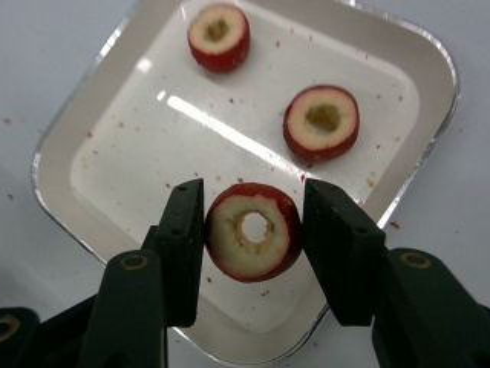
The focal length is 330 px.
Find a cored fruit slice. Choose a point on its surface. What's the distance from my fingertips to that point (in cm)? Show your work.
Where the fingertips would meet: pixel (252, 203), depth ≈ 11.2 cm
Cored fruit slice: pixel (218, 29), depth ≈ 15.4 cm
Forward = object depth - fingertip depth = 15.4 - 11.2 = 4.2 cm
Right of the fingertips ≈ -1.2 cm
Down from the fingertips ≈ -7.8 cm
Straight-line distance = √(forward² + right² + down²) = √(4.2² + (-1.2)² + (-7.8)²) = 8.9 cm
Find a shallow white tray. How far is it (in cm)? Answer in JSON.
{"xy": [163, 124], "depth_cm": 16.7}
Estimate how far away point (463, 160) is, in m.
0.133
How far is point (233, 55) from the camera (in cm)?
14.8
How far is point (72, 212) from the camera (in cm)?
16.2
